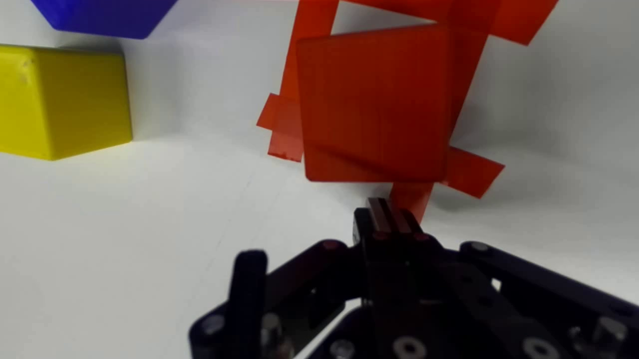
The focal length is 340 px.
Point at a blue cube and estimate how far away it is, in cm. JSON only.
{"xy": [107, 15], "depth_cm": 14.6}
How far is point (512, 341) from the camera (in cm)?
7.0
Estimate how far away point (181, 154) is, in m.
0.20
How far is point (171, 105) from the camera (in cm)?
18.8
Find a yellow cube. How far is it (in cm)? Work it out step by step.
Location: (75, 99)
Opposite edges: (66, 50), (66, 157)
Size in the image = 157 - 50 = 107 px
Real size ~ 4.9 cm
Depth = focal length * real size / size in the image = 340 * 4.9 / 107 = 15.6 cm
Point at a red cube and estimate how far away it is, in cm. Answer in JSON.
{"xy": [375, 104], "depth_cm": 11.0}
